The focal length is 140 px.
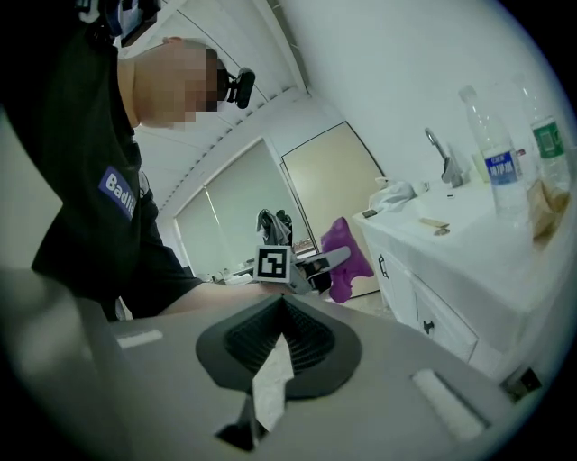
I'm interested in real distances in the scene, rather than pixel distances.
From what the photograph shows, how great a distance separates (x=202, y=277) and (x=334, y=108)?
14.194 feet

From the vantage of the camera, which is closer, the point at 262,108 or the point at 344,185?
the point at 344,185

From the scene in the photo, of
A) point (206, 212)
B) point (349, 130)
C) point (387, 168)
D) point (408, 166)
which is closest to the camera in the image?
point (408, 166)

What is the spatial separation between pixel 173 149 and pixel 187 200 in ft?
4.850

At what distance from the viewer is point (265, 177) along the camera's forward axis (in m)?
2.287

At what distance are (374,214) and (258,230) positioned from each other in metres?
1.018

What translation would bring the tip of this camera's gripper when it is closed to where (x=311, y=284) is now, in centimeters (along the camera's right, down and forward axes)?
(5.3, 6.0, 15.1)

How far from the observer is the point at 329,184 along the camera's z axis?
54.26 inches

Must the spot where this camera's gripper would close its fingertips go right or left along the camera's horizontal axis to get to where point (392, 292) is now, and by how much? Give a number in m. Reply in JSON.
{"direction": "right", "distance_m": 0.550}

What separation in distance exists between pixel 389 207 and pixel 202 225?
11.421ft

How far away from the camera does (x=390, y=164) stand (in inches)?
36.76

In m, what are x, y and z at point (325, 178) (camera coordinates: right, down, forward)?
(0.406, -0.528, 1.394)

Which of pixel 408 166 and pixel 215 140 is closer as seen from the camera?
pixel 408 166

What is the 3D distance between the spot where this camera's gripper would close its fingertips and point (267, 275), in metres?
0.130

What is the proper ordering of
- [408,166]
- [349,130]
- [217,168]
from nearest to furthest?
[408,166]
[349,130]
[217,168]

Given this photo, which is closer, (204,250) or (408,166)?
(408,166)

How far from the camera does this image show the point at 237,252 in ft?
8.811

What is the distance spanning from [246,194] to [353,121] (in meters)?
2.038

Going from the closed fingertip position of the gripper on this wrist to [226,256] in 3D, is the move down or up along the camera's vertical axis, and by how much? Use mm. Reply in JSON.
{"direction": "down", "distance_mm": 573}

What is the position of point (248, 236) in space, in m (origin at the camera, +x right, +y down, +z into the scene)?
(-0.765, 0.169, 2.550)

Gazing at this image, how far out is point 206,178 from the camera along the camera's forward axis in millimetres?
2570

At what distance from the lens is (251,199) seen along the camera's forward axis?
242.6 centimetres

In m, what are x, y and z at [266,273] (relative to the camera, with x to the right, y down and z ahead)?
(-0.038, 0.080, 0.231)

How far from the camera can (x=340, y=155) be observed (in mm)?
1323

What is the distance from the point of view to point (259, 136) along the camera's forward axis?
205.9 cm

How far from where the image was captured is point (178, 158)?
1982 mm

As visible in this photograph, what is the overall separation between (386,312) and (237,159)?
3.114 metres
